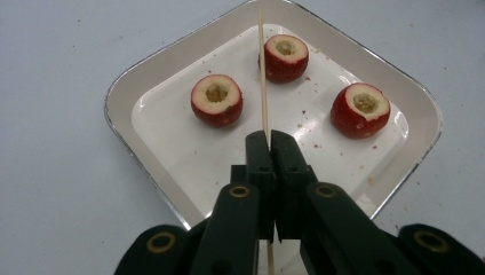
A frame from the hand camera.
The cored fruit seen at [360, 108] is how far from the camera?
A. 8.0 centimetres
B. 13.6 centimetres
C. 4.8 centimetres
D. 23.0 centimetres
B.
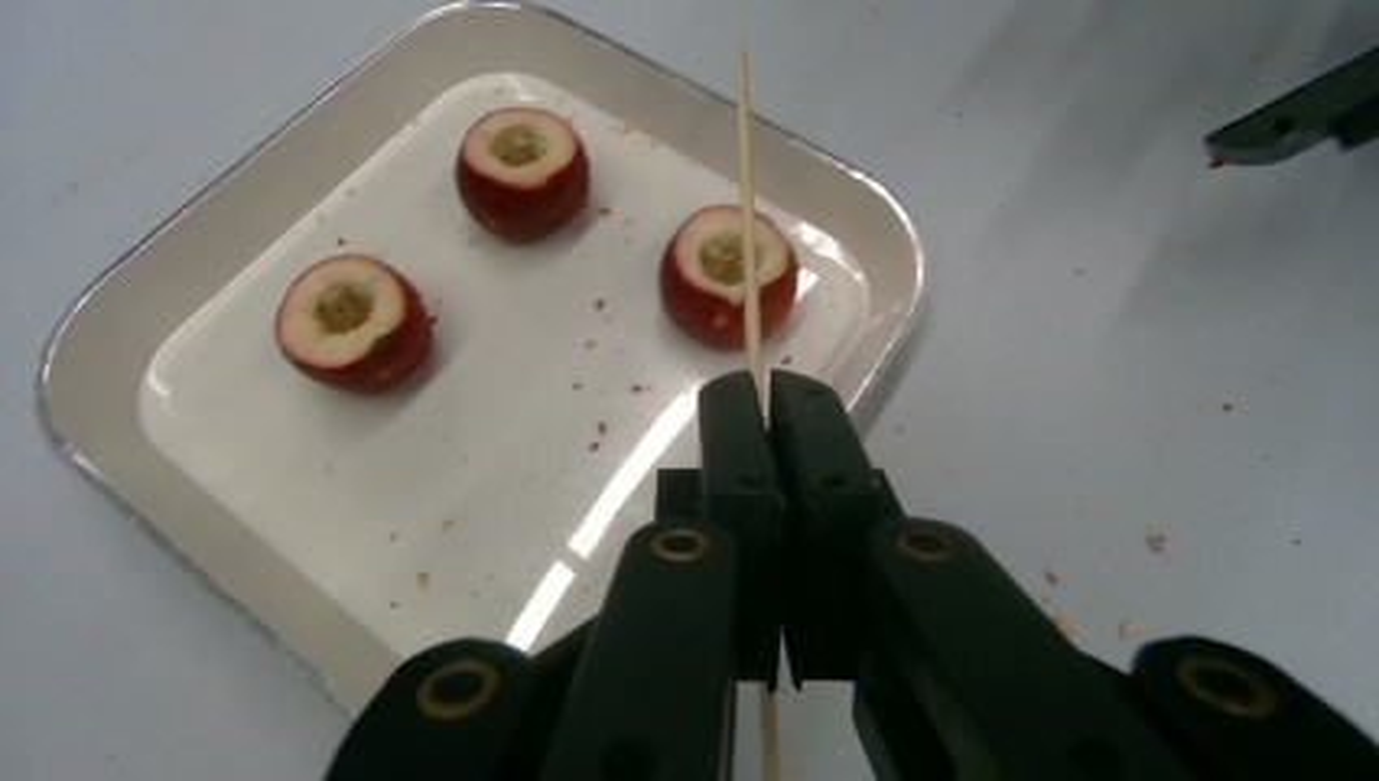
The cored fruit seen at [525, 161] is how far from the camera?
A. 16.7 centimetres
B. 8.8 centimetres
A.
